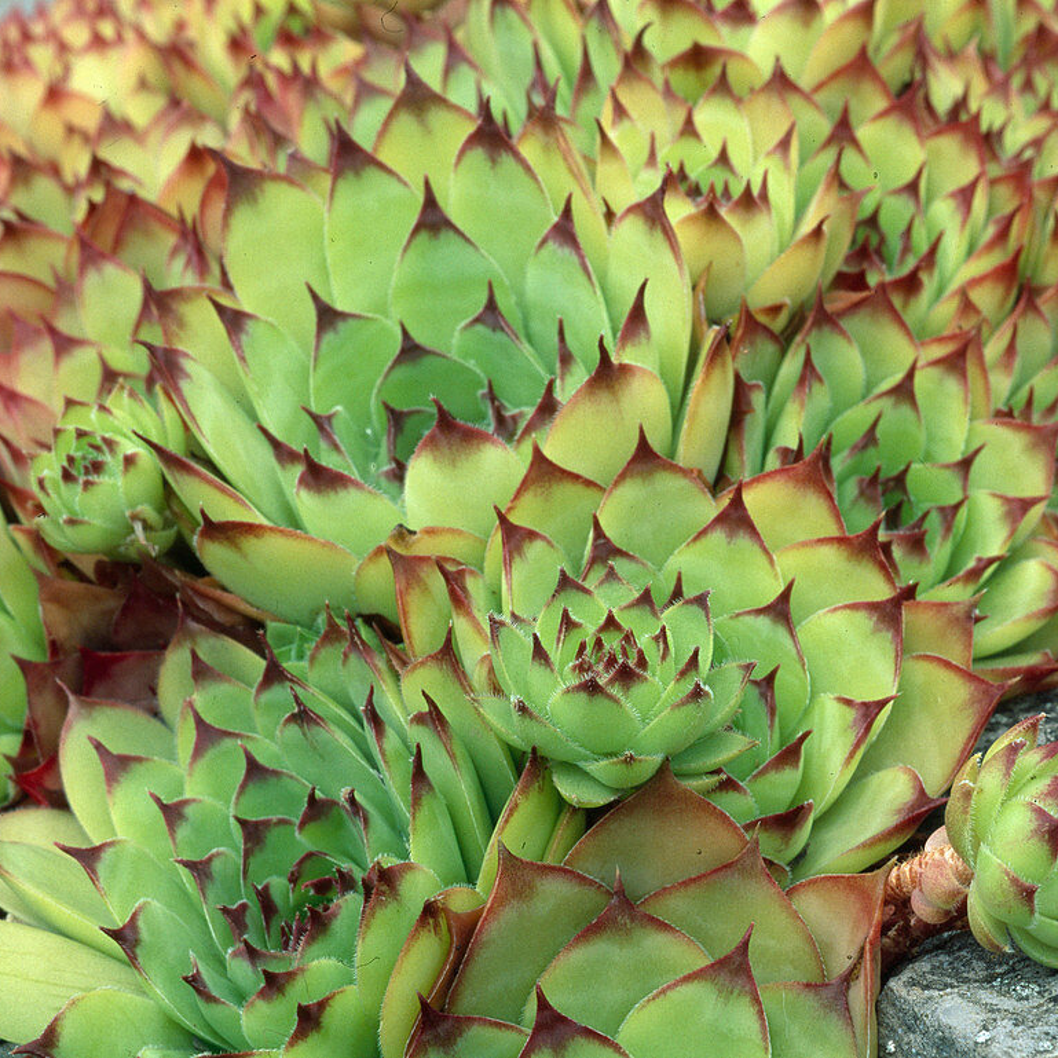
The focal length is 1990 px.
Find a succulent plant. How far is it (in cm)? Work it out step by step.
Location: (762, 621)
Edges: (394, 553), (970, 739)
Size in the image = √((970 − 394)² + (739 − 553)²) = 605 px
True size ≈ 7.7 cm
Depth = focal length × true size / size in the image = 1990 × 7.7 / 605 = 25.3 cm
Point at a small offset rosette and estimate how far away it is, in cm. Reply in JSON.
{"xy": [1042, 846], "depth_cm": 22.5}
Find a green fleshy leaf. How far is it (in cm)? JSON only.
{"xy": [10, 973], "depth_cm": 24.9}
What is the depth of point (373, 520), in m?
0.269
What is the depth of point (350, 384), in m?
0.290
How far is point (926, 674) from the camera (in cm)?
25.5
